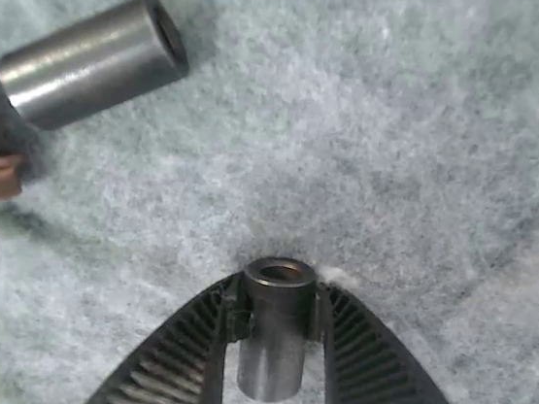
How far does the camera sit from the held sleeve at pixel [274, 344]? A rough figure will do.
Roughly 11 centimeters from the viewpoint.
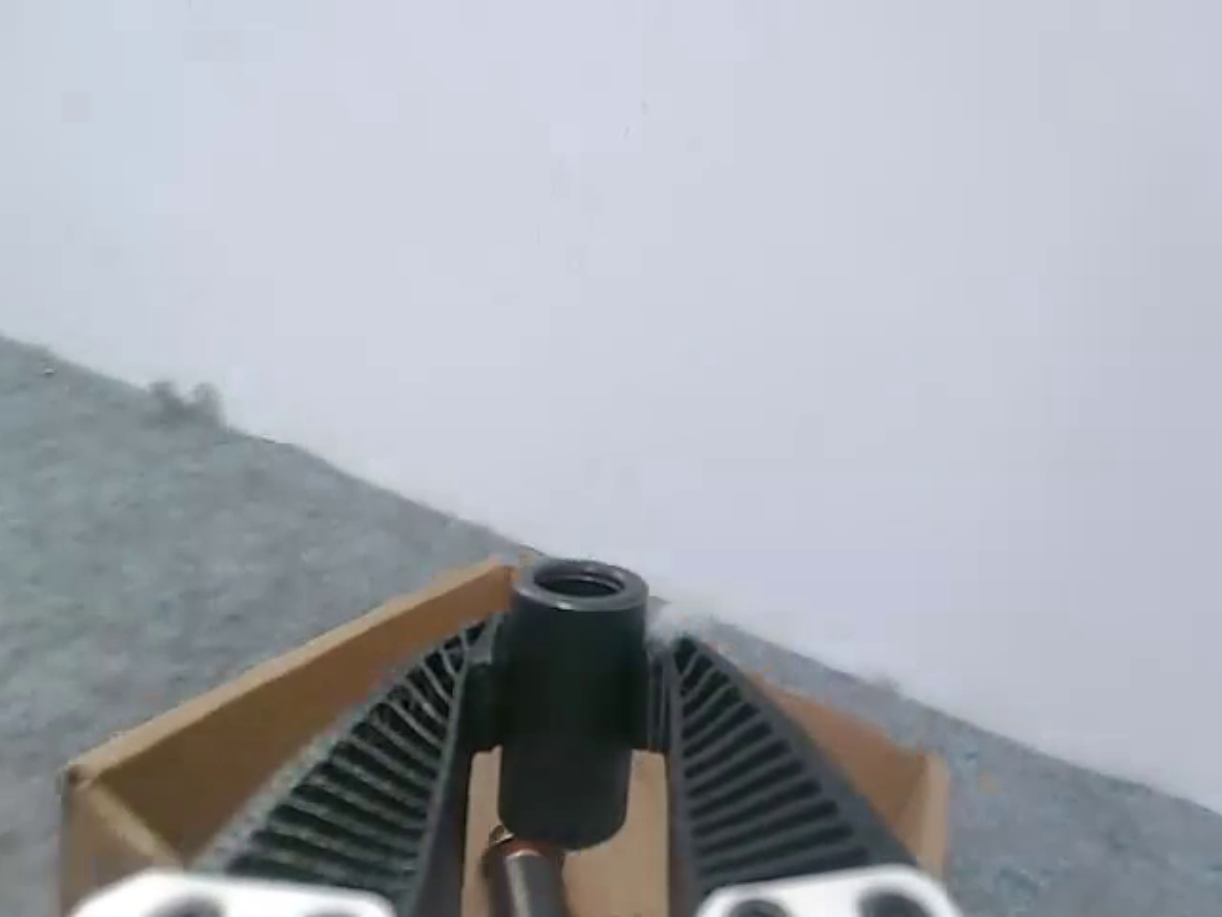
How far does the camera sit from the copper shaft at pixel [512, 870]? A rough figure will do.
Roughly 19 centimeters from the viewpoint.
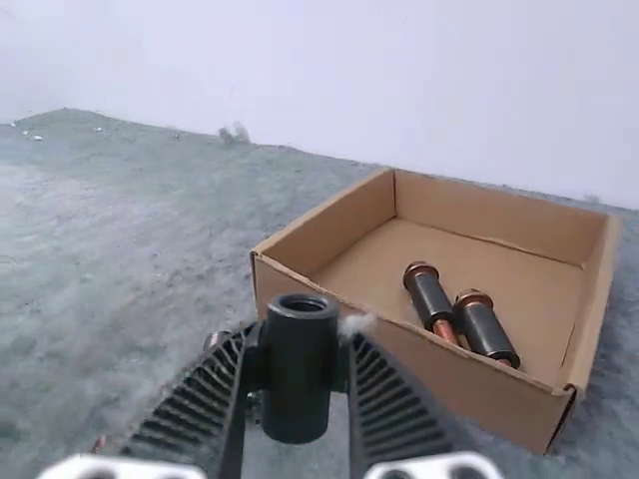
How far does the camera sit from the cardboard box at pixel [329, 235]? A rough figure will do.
Roughly 27 centimeters from the viewpoint.
